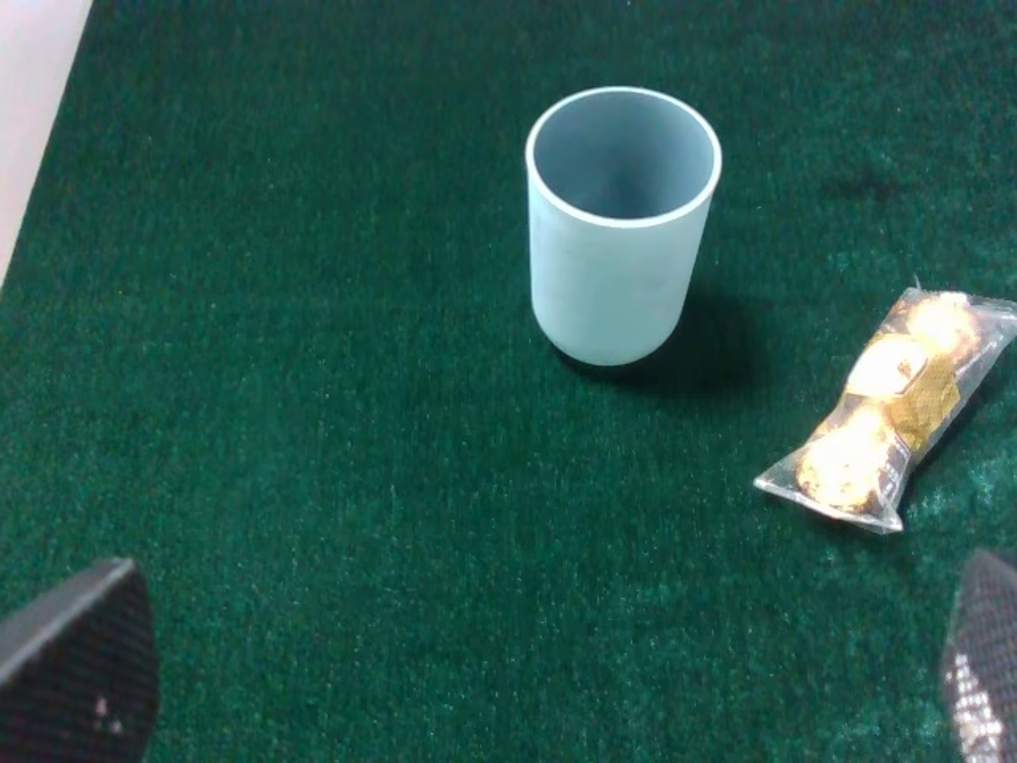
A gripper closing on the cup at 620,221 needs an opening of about 6.9 centimetres.
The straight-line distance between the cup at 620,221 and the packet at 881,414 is 13.4 centimetres.
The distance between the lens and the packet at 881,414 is 38.2 centimetres.
